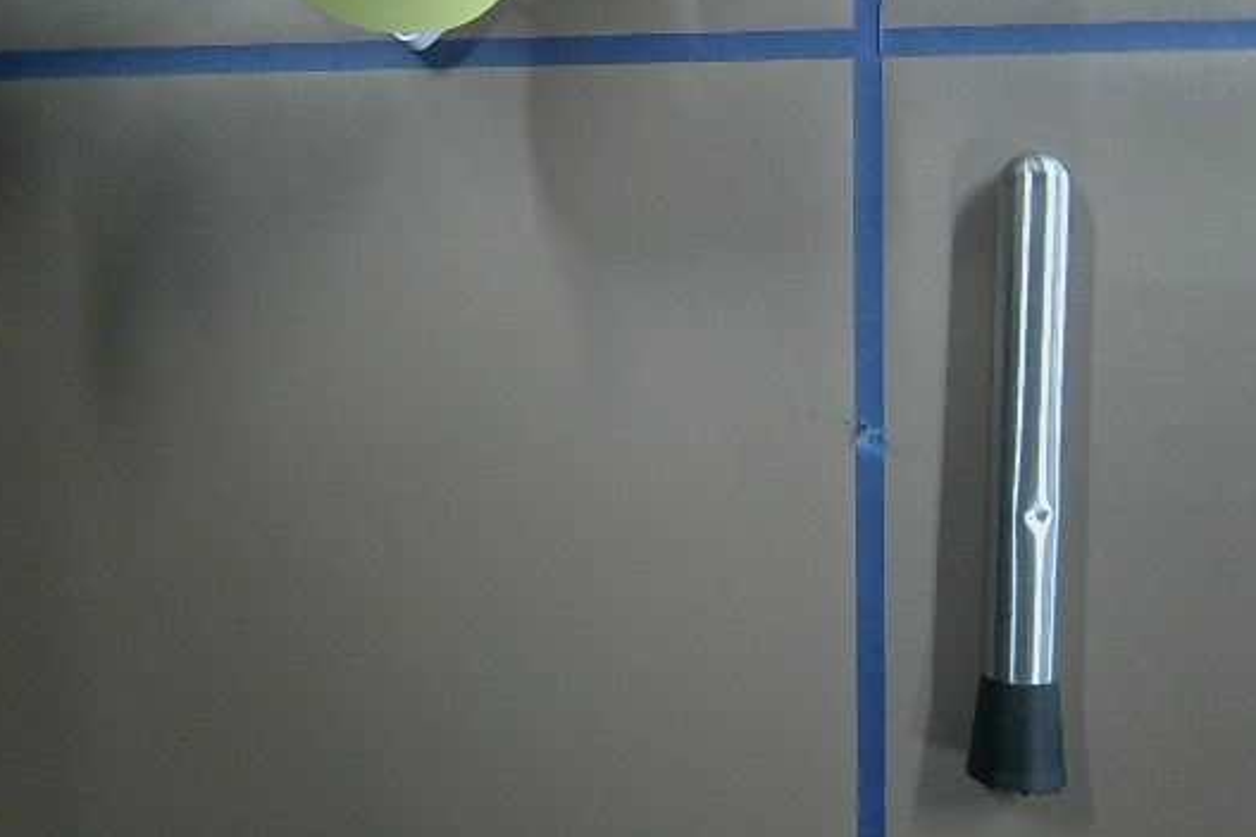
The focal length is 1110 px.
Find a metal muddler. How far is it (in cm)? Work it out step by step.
Location: (1016, 726)
Edges: (1016, 790), (1023, 156)
Apparent span = √((1023 − 1016)² + (790 − 156)²) = 634 px
Real span ≈ 20.6 cm
Distance from the camera = focal length × real span / apparent span = 1110 × 20.6 / 634 = 36.1 cm
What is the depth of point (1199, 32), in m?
0.371
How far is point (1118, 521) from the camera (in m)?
0.379
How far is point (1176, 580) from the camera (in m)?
0.379
